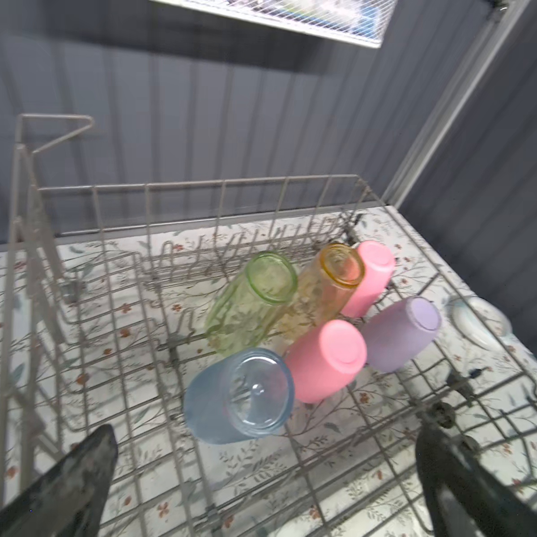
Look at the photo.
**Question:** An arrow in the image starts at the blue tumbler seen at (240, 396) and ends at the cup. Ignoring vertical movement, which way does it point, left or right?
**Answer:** Right.

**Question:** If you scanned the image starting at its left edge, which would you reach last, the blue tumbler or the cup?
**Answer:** The cup.

